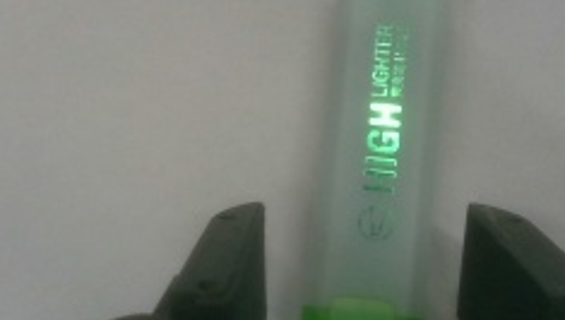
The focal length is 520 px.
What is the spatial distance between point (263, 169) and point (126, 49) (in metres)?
0.047

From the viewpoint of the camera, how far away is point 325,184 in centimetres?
10.9

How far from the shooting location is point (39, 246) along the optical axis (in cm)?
12.4

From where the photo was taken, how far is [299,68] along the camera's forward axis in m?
0.129

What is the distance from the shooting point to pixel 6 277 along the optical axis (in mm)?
123

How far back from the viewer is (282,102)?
0.418ft

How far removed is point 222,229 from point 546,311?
50mm

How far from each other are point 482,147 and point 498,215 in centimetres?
3.5

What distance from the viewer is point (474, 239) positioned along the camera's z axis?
0.089 metres

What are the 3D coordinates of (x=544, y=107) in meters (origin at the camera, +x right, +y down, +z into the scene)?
(0.061, -0.012, 0.119)

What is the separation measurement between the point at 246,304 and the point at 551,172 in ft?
0.259

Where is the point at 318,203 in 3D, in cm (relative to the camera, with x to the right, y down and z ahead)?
(0.8, 0.9, 11.0)

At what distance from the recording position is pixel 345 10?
119mm

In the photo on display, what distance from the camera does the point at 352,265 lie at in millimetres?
100

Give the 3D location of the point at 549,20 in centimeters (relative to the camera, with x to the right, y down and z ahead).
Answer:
(6.5, -3.4, 12.5)

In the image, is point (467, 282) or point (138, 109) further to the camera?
point (138, 109)

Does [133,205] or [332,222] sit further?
[133,205]

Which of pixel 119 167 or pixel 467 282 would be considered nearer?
pixel 467 282

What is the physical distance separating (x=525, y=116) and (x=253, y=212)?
0.070m

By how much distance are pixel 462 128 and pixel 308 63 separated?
0.040m

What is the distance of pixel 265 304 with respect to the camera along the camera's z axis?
0.371ft
